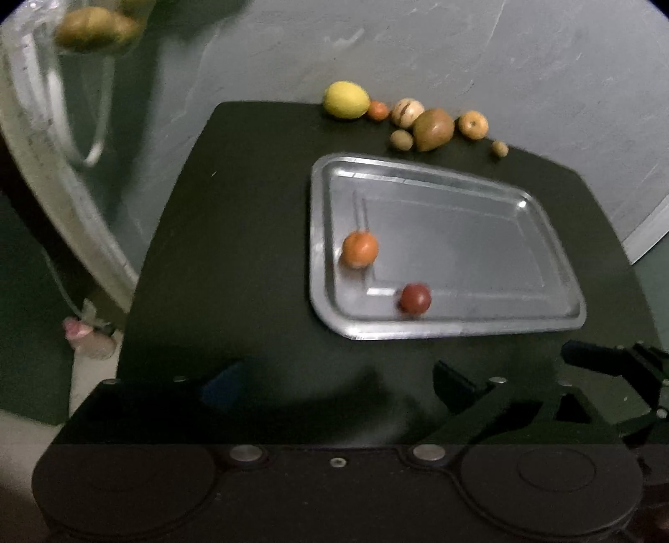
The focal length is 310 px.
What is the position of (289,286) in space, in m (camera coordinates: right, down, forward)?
(-0.038, 0.002, 0.256)

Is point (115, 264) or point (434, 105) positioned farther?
point (115, 264)

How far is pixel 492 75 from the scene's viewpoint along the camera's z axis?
368 millimetres

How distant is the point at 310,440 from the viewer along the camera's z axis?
0.194 meters

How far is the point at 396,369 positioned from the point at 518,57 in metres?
0.484

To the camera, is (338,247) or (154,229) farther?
(154,229)

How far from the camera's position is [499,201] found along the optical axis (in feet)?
1.206

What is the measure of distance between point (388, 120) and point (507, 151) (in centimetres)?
19.6

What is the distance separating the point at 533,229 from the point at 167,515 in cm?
44.3

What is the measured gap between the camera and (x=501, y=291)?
0.955ft

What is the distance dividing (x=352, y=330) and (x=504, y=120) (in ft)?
1.538

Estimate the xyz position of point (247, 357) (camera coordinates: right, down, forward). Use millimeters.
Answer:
(-64, 53, 219)

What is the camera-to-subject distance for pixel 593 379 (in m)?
0.252

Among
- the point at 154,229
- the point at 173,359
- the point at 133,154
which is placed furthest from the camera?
the point at 154,229

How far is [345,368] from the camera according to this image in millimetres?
227

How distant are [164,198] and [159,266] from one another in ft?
1.387

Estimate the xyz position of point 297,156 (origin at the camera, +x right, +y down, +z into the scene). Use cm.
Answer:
(-4.6, -14.9, 34.5)

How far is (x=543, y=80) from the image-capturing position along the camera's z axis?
354mm

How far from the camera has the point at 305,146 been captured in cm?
35.7

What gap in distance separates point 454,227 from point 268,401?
0.255 metres

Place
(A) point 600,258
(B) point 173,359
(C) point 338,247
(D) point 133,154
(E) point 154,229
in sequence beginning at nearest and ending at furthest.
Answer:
1. (B) point 173,359
2. (C) point 338,247
3. (A) point 600,258
4. (D) point 133,154
5. (E) point 154,229

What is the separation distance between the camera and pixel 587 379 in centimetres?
25.1
